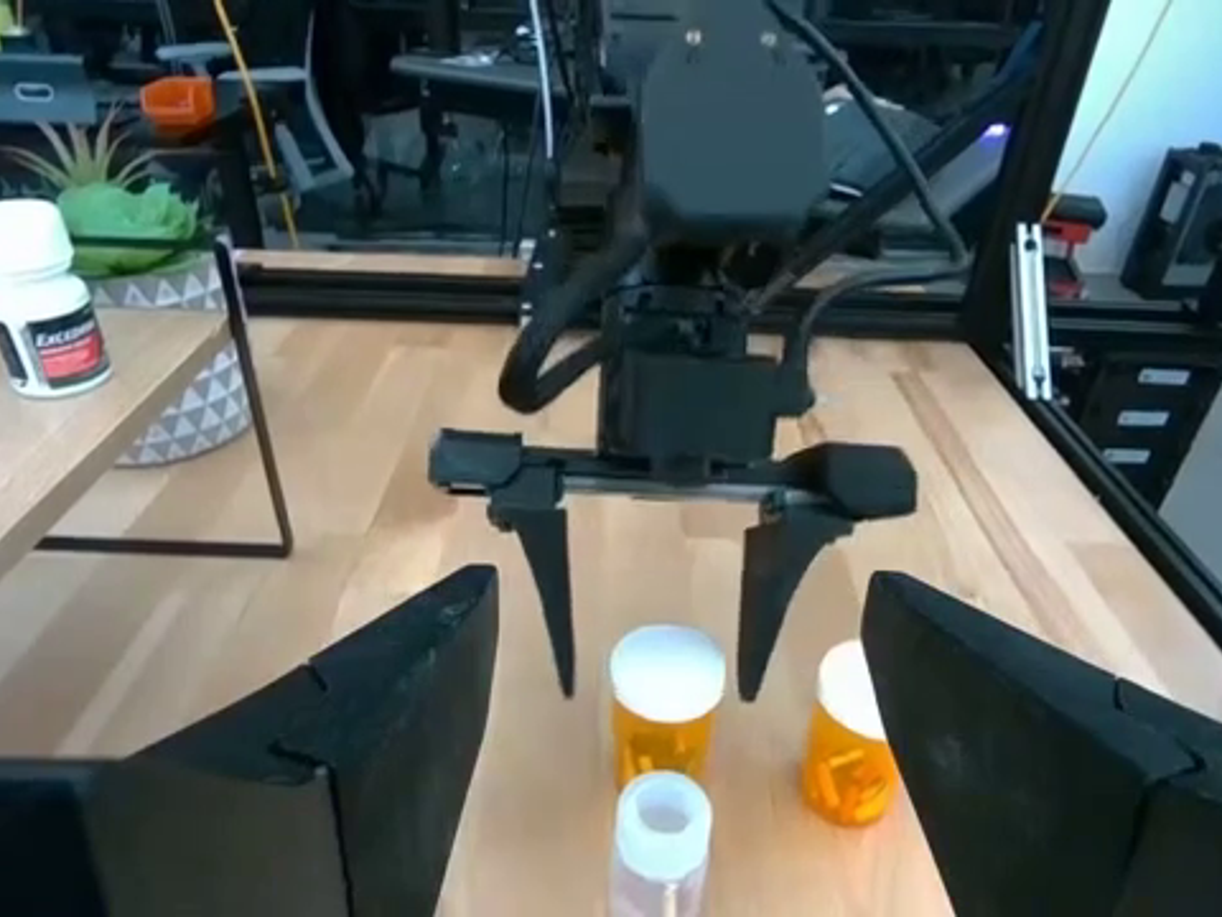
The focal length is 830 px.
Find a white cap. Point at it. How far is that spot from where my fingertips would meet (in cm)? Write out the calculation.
Where the fingertips would meet: pixel (686, 612), depth: about 11.0 cm
White cap: pixel (668, 666), depth: about 32.7 cm
Ahead = object depth - fingertip depth = 32.7 - 11.0 = 21.7 cm
Right of the fingertips: about 1.3 cm
Down from the fingertips: about 5.9 cm
Straight-line distance = sqrt(ahead^2 + right^2 + down^2) = sqrt(21.7^2 + 1.3^2 + 5.9^2) = 22.5 cm
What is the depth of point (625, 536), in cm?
50.2
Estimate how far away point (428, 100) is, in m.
1.210
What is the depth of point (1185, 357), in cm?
76.1
